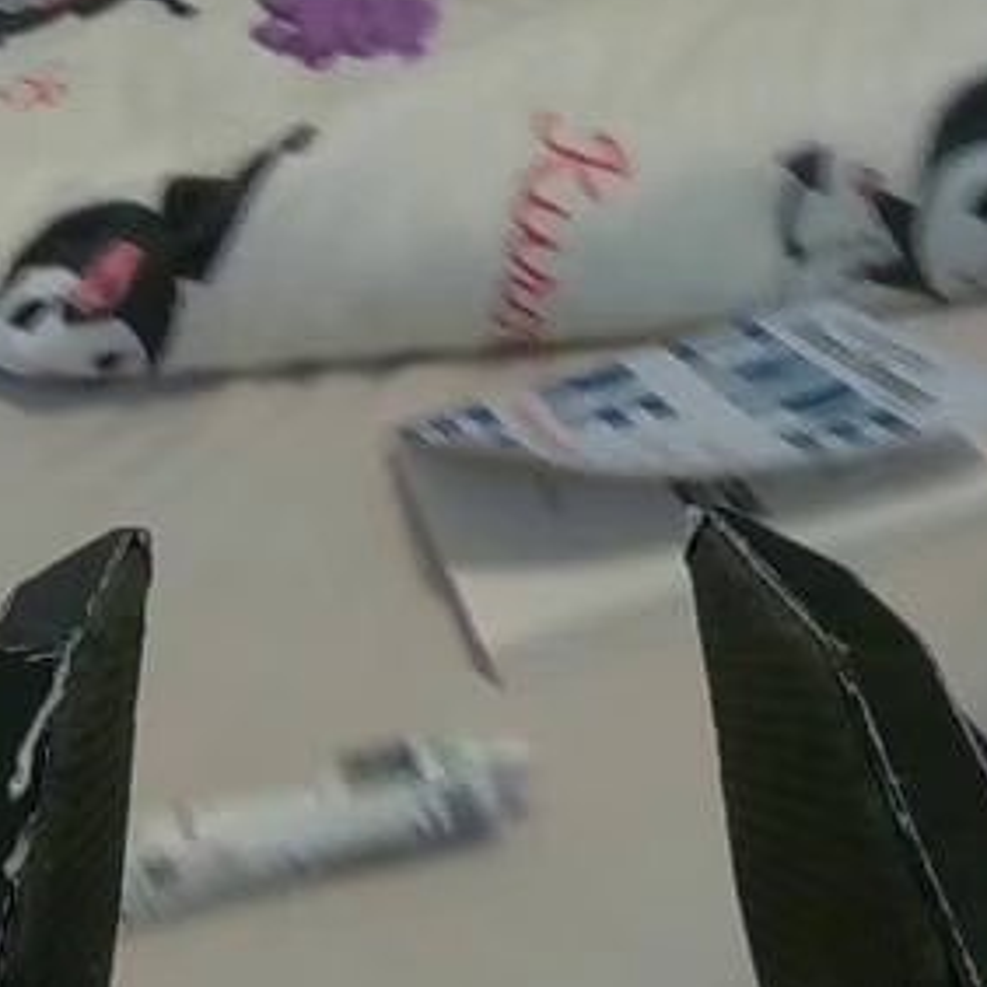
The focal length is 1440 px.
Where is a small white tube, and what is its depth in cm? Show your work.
Position in the image: (323, 817)
Edges: (314, 782), (338, 873)
Size in pixels = sqrt((338 - 314)^2 + (873 - 782)^2) = 94 px
Real size: about 2.7 cm
Distance = focal length * real size / size in pixels = 1440 * 2.7 / 94 = 41.4 cm
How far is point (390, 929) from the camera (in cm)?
40.4
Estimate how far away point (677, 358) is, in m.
0.589
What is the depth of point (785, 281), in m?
0.600
